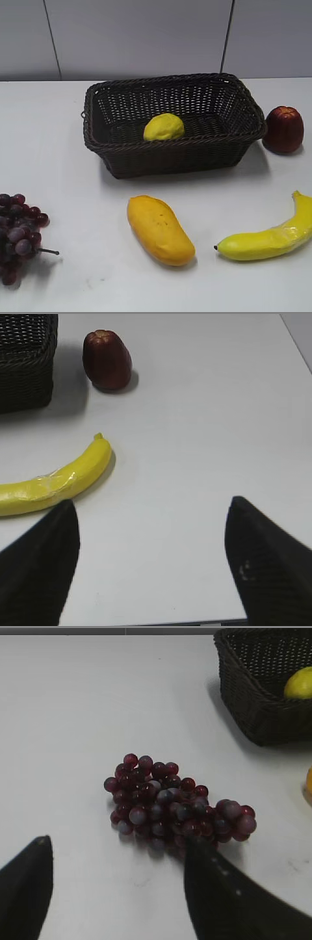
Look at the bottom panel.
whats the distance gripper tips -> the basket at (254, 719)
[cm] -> 38.9
